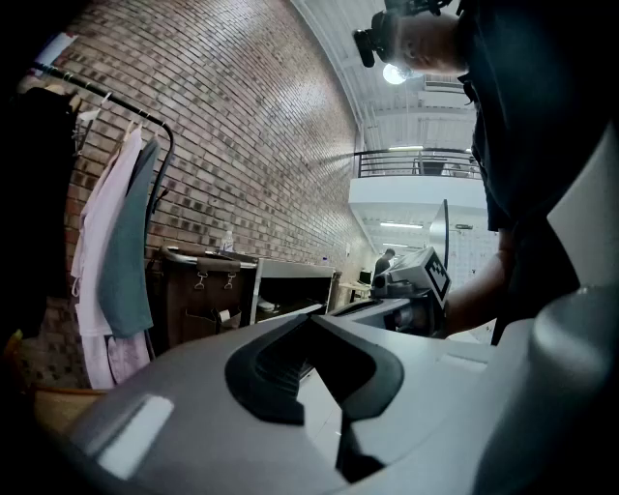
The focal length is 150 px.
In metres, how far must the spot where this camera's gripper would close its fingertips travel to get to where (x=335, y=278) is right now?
1.206

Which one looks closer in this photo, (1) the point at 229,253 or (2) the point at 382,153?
(1) the point at 229,253

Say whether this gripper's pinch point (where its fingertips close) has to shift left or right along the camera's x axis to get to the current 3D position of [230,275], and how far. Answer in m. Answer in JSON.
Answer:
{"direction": "left", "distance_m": 0.288}

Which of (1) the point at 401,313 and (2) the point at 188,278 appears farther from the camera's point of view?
(2) the point at 188,278

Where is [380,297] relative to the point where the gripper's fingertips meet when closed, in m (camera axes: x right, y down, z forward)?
(0.095, 0.021, 0.082)

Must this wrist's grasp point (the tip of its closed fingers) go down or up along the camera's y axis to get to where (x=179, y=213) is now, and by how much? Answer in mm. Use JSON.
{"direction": "up", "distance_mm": 229}

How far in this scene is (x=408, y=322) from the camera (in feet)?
0.449

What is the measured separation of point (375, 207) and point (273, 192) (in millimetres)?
2679

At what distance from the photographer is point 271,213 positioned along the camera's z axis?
1.236 m

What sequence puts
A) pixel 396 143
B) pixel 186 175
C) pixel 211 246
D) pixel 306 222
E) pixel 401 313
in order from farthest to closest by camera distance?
pixel 396 143 > pixel 306 222 > pixel 211 246 > pixel 186 175 > pixel 401 313

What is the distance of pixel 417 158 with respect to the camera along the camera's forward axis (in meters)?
2.696

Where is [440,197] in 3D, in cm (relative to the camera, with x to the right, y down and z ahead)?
(260.4, -95.8, 224.8)

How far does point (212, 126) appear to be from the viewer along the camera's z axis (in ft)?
2.185

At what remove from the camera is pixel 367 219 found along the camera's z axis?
13.347 feet

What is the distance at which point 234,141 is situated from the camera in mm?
828

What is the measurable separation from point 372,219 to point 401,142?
281.5cm

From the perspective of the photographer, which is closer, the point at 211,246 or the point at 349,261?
the point at 211,246

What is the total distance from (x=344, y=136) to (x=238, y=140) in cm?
280.7

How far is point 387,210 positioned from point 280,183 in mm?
2824

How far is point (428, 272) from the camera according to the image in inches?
5.76

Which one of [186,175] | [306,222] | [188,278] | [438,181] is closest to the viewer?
[188,278]

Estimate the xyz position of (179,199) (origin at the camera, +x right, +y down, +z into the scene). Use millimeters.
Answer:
(-696, -249, 613)

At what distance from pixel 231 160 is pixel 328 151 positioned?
5.812 feet

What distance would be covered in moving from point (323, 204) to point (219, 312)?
1947mm

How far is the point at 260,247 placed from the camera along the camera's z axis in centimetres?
116.8

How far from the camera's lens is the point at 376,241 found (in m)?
5.367

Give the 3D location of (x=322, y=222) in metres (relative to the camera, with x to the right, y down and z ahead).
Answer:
(0.196, -0.340, 2.130)
